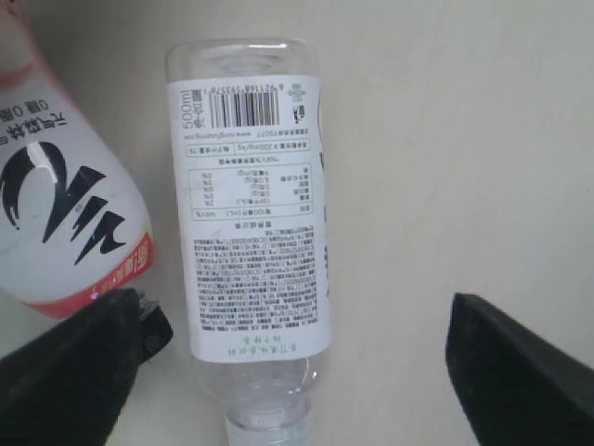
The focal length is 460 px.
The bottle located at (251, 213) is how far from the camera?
About 172 mm.
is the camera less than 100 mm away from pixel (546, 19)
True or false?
False.
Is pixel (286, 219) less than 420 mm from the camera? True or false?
True.
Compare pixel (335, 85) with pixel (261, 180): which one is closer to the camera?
Pixel (261, 180).
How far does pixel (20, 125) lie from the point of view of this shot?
About 172 mm.
